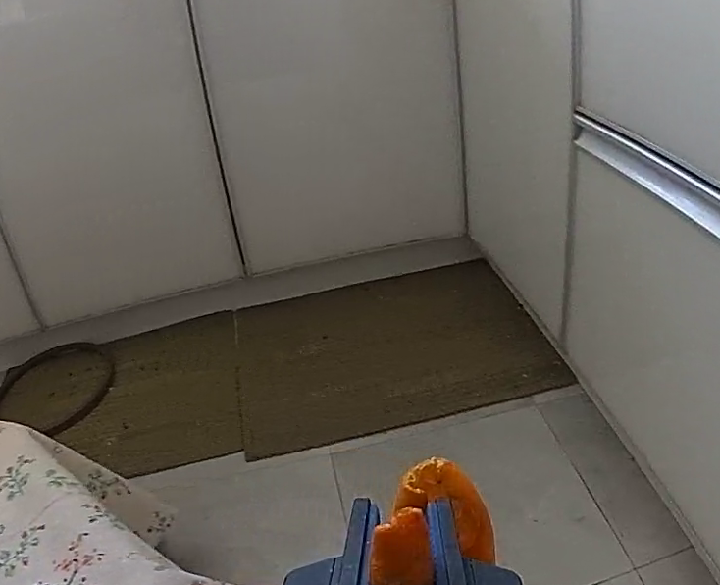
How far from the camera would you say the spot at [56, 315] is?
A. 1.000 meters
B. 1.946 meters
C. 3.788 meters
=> A. 1.000 meters
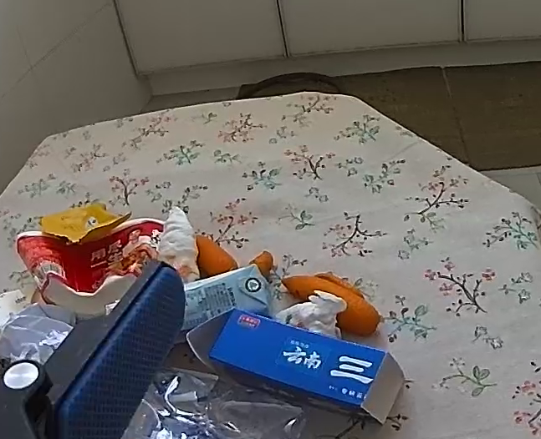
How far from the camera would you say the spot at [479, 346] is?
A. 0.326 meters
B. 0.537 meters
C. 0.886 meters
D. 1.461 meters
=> A. 0.326 meters
